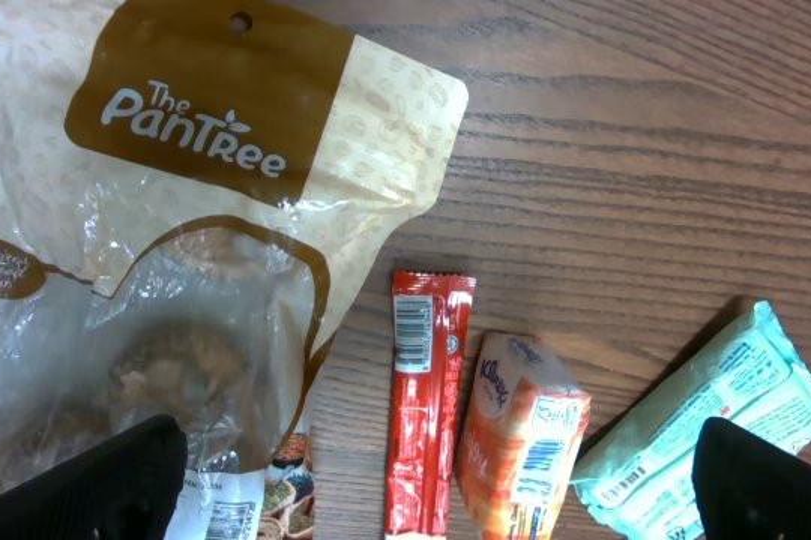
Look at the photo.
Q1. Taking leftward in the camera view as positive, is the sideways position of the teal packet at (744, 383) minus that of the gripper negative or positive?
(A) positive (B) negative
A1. B

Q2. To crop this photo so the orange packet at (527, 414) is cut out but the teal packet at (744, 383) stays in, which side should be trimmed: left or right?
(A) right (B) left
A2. B

